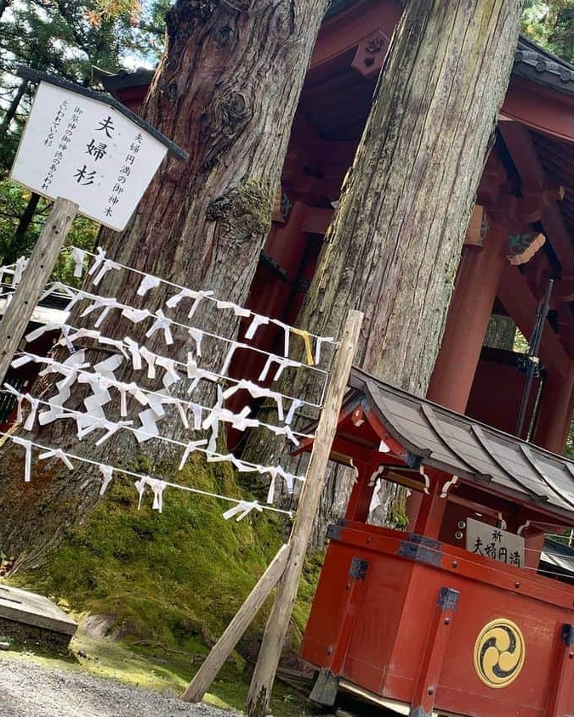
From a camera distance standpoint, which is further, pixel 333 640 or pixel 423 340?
pixel 423 340

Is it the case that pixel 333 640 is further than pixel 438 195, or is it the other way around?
pixel 438 195

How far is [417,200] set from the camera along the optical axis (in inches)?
255

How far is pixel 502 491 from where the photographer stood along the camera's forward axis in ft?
13.5

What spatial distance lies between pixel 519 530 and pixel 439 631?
1.10 meters

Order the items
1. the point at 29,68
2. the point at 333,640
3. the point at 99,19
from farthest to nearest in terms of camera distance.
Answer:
the point at 99,19, the point at 333,640, the point at 29,68

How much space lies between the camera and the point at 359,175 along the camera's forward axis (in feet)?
21.9

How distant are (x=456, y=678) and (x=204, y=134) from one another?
3397 mm

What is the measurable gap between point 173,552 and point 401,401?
172 centimetres

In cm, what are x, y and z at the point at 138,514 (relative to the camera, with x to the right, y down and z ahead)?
(-87, 91, 528)

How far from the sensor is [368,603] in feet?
14.7

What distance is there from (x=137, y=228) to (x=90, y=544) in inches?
73.5

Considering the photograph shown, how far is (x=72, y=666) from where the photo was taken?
4.00 metres

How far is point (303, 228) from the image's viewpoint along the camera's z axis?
979 cm

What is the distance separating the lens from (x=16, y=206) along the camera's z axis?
18.8 metres

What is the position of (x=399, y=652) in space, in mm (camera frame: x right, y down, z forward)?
(534, 1377, 4191)

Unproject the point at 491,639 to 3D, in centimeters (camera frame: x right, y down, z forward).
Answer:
(104, 142, 446)

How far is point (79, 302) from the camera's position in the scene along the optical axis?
541 centimetres

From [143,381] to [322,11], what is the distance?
9.39ft

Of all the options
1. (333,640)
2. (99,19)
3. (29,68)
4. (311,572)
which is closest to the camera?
(29,68)

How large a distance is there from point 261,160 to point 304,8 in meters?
1.16

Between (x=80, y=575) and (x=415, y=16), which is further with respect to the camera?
(x=415, y=16)

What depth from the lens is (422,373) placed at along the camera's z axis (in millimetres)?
6422
